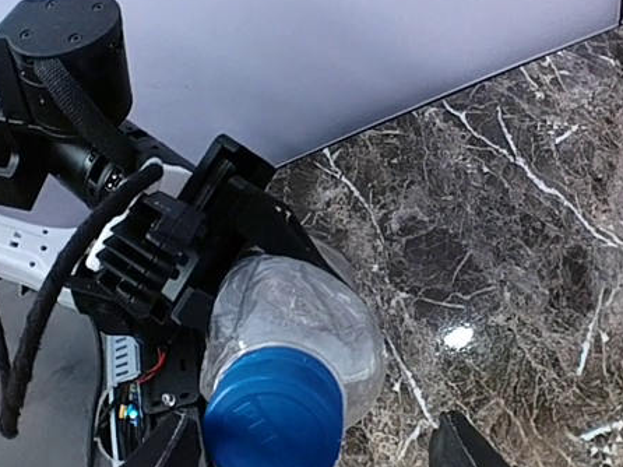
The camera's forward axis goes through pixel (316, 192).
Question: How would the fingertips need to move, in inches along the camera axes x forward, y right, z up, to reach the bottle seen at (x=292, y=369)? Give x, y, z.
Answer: 0.0, -0.2, 0.6

